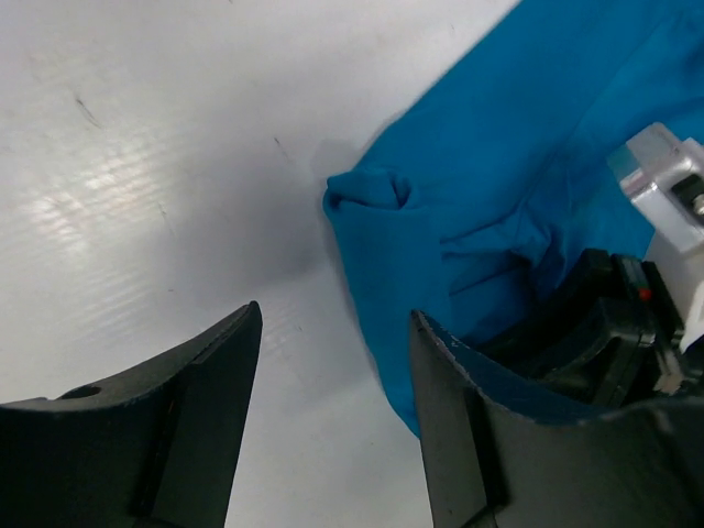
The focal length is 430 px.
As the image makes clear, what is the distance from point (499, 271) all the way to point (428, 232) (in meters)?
0.080

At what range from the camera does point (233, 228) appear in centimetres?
21.4

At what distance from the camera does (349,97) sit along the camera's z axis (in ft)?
0.730

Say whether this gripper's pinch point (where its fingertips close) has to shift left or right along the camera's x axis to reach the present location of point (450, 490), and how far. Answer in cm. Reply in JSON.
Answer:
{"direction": "right", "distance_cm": 2.6}

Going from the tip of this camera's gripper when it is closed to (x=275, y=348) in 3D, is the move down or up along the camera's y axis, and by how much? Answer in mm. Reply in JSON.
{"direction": "down", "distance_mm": 26}

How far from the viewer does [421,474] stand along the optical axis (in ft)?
0.922

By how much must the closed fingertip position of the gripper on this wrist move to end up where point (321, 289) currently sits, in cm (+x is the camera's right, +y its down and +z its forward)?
(-1.0, -0.5, 8.6)

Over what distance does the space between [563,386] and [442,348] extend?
0.109 meters

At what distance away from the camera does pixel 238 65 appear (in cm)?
20.2

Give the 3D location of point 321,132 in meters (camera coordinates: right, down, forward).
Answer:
(-0.015, -0.069, 0.221)

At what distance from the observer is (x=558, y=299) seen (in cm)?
21.3

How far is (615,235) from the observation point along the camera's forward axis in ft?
0.930

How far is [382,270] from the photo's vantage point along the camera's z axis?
20.9 centimetres

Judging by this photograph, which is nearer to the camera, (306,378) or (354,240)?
(354,240)

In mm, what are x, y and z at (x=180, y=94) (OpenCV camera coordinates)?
(-78, -79, 196)

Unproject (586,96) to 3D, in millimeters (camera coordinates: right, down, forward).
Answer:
(150, -108, 270)

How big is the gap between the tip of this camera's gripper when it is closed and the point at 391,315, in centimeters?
7.3

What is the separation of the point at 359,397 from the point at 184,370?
180mm

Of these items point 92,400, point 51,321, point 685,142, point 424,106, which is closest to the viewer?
point 92,400

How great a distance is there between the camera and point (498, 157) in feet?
0.832

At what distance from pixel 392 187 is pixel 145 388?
0.510 ft

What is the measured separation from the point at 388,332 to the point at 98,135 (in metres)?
0.163

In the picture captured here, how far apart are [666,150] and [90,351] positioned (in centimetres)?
25.2

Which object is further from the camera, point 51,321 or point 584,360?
point 51,321

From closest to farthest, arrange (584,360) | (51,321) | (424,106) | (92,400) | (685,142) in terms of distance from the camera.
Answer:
1. (92,400)
2. (685,142)
3. (584,360)
4. (51,321)
5. (424,106)

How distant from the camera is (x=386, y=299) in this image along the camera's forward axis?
0.214 meters
